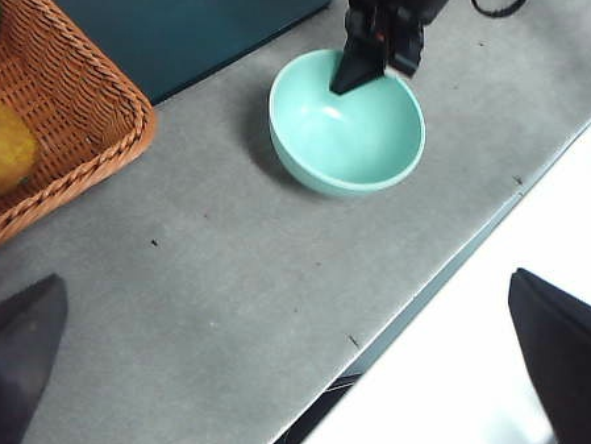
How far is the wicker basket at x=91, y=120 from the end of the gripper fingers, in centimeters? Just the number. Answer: 36.0
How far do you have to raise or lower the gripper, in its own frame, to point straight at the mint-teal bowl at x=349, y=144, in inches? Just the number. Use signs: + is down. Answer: 4.2
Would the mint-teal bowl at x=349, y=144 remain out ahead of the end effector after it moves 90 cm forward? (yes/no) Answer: No
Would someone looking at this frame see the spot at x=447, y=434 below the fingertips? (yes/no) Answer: Yes
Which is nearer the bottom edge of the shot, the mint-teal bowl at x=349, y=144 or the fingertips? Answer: The fingertips
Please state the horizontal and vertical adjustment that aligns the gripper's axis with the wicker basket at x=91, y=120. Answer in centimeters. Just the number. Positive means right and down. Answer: [-15.0, 6.9]
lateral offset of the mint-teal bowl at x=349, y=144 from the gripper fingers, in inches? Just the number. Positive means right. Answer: 1.9
